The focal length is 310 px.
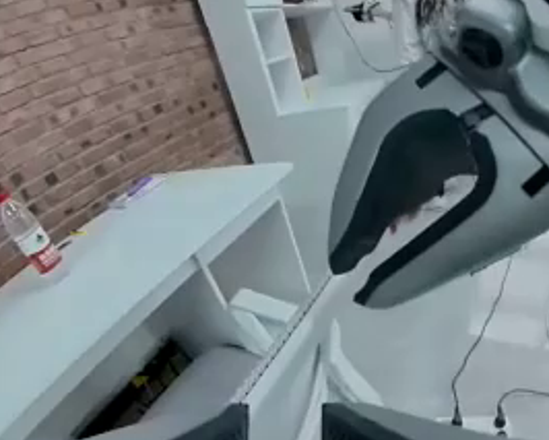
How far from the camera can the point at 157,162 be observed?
1288mm

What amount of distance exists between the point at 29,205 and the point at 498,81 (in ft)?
3.89

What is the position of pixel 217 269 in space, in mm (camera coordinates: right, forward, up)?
(-230, 1231, -198)

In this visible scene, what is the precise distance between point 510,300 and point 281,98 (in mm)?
1475

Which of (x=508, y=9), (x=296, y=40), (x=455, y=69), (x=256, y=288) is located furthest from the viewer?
(x=296, y=40)

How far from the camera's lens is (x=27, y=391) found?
1.140 ft

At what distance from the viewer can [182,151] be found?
1.39 metres

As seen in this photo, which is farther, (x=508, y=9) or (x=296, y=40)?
(x=296, y=40)

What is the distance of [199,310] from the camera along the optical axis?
804 mm

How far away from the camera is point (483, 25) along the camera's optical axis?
90 millimetres

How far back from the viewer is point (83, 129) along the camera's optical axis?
3.360 ft

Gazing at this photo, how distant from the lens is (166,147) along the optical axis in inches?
51.82

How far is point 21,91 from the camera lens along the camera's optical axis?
0.84m

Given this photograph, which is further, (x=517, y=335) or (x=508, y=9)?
(x=517, y=335)

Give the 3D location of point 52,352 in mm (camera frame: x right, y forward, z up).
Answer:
(-359, 413, -204)

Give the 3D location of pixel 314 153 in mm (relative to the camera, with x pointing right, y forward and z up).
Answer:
(188, 1458, 315)

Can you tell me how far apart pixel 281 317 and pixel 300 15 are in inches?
80.96

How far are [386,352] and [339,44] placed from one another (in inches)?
78.48

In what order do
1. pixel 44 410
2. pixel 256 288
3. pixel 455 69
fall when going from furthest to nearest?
pixel 256 288 → pixel 44 410 → pixel 455 69

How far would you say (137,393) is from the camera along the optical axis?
113.7 centimetres

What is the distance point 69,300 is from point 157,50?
1.14 m

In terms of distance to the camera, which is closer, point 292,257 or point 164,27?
point 292,257

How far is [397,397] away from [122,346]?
2.979 ft
